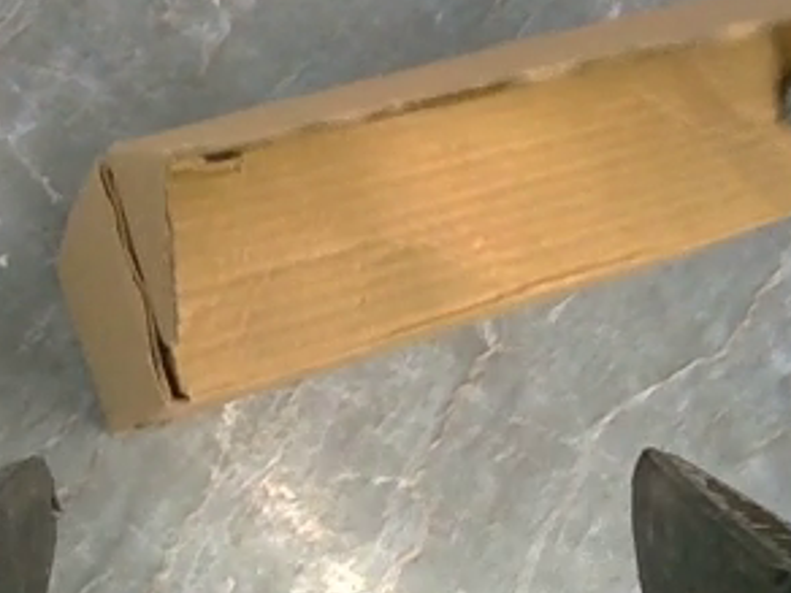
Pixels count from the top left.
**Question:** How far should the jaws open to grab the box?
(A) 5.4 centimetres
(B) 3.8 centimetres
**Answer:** A

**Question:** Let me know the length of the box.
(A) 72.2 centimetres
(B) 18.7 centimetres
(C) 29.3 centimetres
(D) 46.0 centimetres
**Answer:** B

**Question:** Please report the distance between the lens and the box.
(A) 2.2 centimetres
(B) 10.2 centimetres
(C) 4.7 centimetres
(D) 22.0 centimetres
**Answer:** D

